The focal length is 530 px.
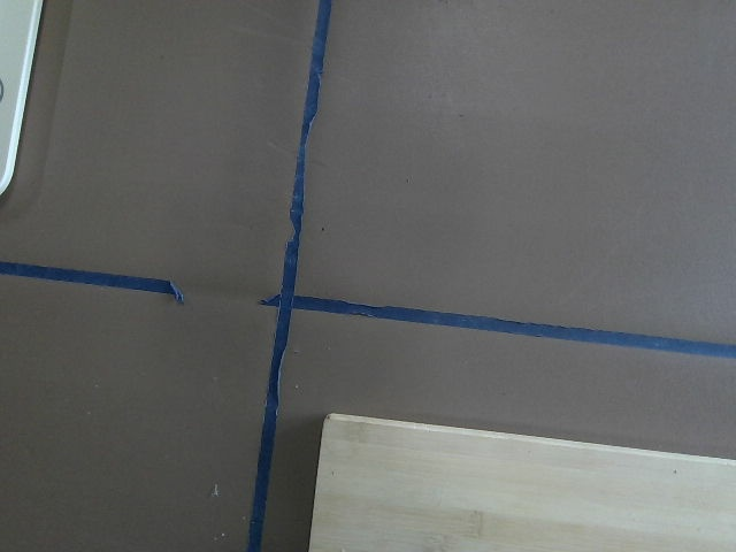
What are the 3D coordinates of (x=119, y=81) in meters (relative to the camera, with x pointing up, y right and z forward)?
(0.152, -0.197, 0.418)

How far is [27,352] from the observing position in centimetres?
40.9

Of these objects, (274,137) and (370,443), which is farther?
(274,137)

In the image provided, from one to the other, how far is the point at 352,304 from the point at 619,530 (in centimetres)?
25.1

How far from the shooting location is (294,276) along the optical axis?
40.7cm

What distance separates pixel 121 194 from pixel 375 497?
0.30 metres

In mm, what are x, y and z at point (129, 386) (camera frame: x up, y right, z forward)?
(-86, -183, 406)

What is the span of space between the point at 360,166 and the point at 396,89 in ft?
0.22

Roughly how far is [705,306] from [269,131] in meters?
0.36

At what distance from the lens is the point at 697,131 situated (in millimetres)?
405

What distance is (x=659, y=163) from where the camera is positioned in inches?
15.93

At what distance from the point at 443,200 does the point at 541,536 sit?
0.25 meters

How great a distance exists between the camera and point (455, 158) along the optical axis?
0.41 metres

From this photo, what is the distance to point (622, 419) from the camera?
1.300 ft

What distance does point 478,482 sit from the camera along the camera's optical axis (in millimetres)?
382

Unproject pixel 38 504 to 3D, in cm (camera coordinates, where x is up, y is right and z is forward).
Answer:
(-17.5, -25.2, 40.3)

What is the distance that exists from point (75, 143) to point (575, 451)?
44.5cm

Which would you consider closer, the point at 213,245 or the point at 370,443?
the point at 370,443

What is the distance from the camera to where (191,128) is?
0.41m

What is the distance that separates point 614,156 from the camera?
0.41 meters
